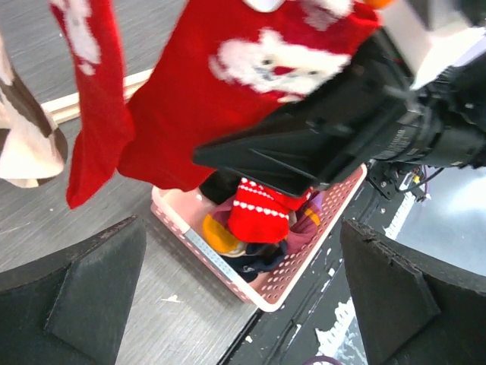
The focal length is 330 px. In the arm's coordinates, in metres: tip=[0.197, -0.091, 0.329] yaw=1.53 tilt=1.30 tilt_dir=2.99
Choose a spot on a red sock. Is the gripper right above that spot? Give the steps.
Red sock: pixel (208, 75)
Where the gripper would land: (149, 287)
Offset right in the image ≈ -0.021 m (measured parallel to the ground, though from here the point appears right of the landing spot)
Offset up in the image ≈ 0.072 m
Image right, in the arm's axes = (cos(yaw), sin(yaw)) = (cos(1.53), sin(1.53)) = (0.041, 0.999)
Image up, in the arm's axes = (-sin(yaw), cos(yaw)) = (-0.999, 0.041)
Move = offset right × image right + offset up × image up = -0.021 × (0.041, 0.999) + 0.072 × (-0.999, 0.041) = (-0.073, -0.018) m
Goal = tip + move = (0.197, -0.091) + (-0.073, -0.018) = (0.124, -0.109) m
Length of the move = √((-0.073)² + (-0.018)²) = 0.075 m
Lined up (within 0.02 m)? 0.075 ≥ 0.02, so no
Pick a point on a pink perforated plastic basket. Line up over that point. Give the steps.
Pink perforated plastic basket: pixel (181, 201)
Where the gripper would land: (149, 287)
Offset right in the image ≈ 0.031 m
Offset up in the image ≈ 0.119 m
Image right, in the arm's axes = (cos(yaw), sin(yaw)) = (cos(1.53), sin(1.53)) = (0.041, 0.999)
Image up, in the arm's axes = (-sin(yaw), cos(yaw)) = (-0.999, 0.041)
Move = offset right × image right + offset up × image up = 0.031 × (0.041, 0.999) + 0.119 × (-0.999, 0.041) = (-0.118, 0.036) m
Goal = tip + move = (0.197, -0.091) + (-0.118, 0.036) = (0.079, -0.055) m
Length of the move = √((-0.118)² + 0.036²) = 0.123 m
Lined up before moving (within 0.02 m)? 0.123 ≥ 0.02, so no
